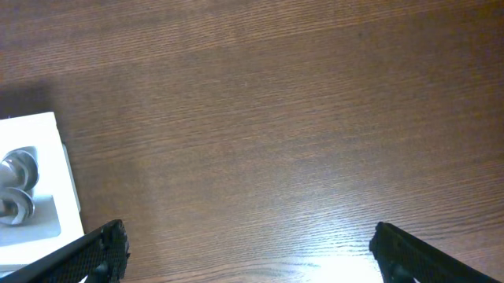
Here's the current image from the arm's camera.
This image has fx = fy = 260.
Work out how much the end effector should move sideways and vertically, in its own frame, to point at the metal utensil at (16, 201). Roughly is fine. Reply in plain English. Move the gripper 0.23 meters to the left and 0.09 meters down.
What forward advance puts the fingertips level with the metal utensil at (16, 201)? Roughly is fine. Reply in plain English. About 0.13 meters.
